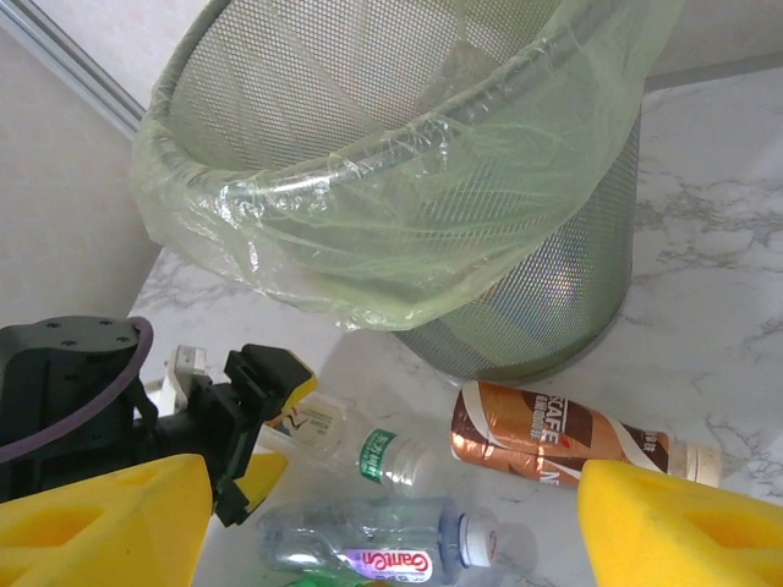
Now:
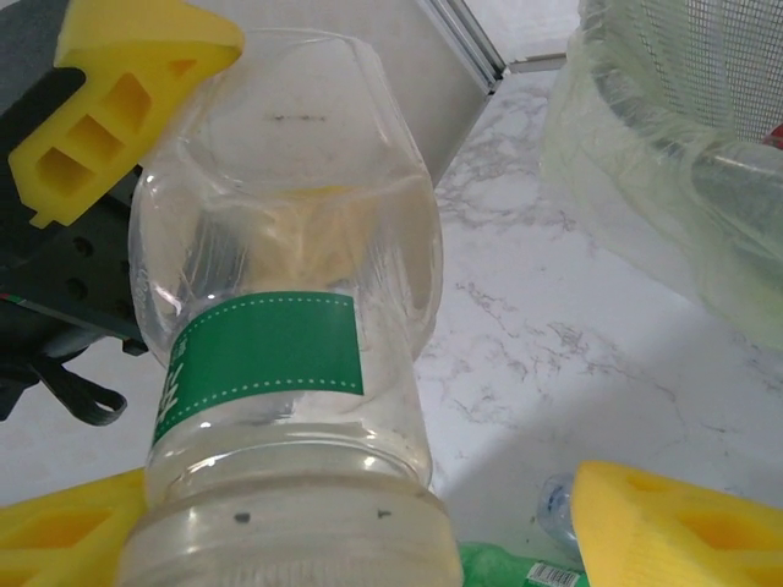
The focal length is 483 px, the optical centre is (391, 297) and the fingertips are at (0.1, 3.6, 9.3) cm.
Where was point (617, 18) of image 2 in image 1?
[181, 109]
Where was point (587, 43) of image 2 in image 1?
[147, 122]
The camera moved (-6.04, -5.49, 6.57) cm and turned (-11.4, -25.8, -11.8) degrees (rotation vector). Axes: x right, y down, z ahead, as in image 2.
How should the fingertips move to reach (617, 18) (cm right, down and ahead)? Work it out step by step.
In image 1: (181, 109)
Lens distortion: small
With the camera's turn undone = (181, 109) rotated by (11.4, 25.8, 11.8) degrees = (454, -14)
Parallax in x = 454 - 617 = -163 px
Pixels from centre = 454 - 391 = 63 px
Depth = (focal length × move right - pixels from centre × move ahead) / parallax = (483 × (-6.04) - 63 × 6.57) / (-163) = (-2917.32 - 413.91) / (-163) = -3331.23 / (-163) = 20.4 cm
Right of the camera ≈ 9.7 cm
Down from the camera ≈ -11.9 cm
Offset = (right, down, depth) - fingertips = (9.7, -11.9, 20.4) - (0.1, 3.6, 9.3) = (9.6, -15.5, 11.1) cm
Between the fingers? no
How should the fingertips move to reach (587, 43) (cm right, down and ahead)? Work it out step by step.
In image 1: (147, 122)
Lens distortion: small
With the camera's turn undone = (147, 122) rotated by (11.4, 25.8, 11.8) degrees = (420, 2)
Parallax in x = 420 - 587 = -167 px
Pixels from centre = 420 - 391 = 29 px
Depth = (focal length × move right - pixels from centre × move ahead) / parallax = (483 × (-6.04) - 29 × 6.57) / (-167) = (-2917.32 - 190.53) / (-167) = -3107.85 / (-167) = 18.6 cm
Right of the camera ≈ 7.7 cm
Down from the camera ≈ -9.9 cm
Offset = (right, down, depth) - fingertips = (7.7, -9.9, 18.6) - (0.1, 3.6, 9.3) = (7.6, -13.5, 9.3) cm
Between the fingers? no
